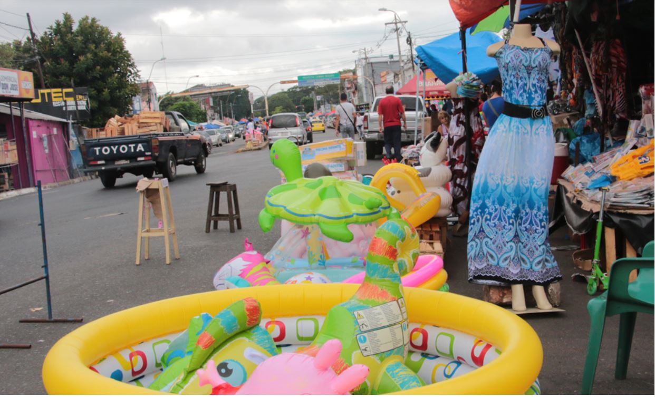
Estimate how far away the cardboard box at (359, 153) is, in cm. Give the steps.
Opposite edges: (359, 141), (361, 166)
Actual size ≈ 32.2 cm
Apparent size = sqrt((361 - 359)^2 + (166 - 141)^2) = 25 px
Focal length ≈ 640 px
Distance = focal length * actual size / apparent size = 640 * 32.2 / 25 = 824.3 cm
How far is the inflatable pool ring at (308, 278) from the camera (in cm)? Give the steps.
Opposite edges: (285, 282), (331, 281)
Actual size ≈ 33.1 cm
Apparent size = sqrt((331 - 285)^2 + (282 - 281)^2) = 46 px
Distance = focal length * actual size / apparent size = 640 * 33.1 / 46 = 460.5 cm
